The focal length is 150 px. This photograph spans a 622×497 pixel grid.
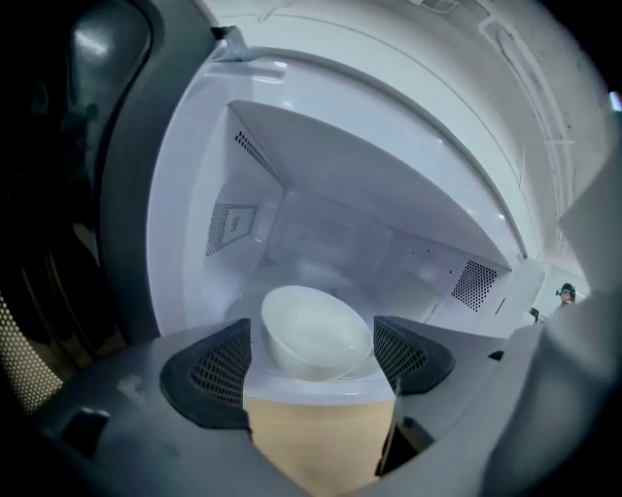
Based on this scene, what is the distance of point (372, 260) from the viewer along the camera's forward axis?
34.3cm

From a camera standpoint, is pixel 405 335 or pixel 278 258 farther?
pixel 278 258

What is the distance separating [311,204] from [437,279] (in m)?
0.270

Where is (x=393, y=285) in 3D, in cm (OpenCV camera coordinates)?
(16.4, 8.1, 27.6)

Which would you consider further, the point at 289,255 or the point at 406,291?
the point at 289,255

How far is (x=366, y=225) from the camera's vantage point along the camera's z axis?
32.4 cm

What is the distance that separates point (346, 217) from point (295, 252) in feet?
0.453

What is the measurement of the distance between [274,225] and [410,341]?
0.299 m

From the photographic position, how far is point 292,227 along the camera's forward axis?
0.316m

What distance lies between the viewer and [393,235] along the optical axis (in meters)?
0.324

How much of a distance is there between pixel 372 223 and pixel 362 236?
0.121ft

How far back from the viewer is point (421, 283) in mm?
208

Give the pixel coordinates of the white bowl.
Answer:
(316, 335)

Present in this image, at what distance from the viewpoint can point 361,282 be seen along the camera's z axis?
35.5 centimetres

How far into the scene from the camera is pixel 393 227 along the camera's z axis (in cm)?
31.1

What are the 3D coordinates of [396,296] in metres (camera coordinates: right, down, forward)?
(0.161, 0.097, 0.256)

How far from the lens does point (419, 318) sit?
7.32 inches

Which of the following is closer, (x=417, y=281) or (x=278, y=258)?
(x=417, y=281)
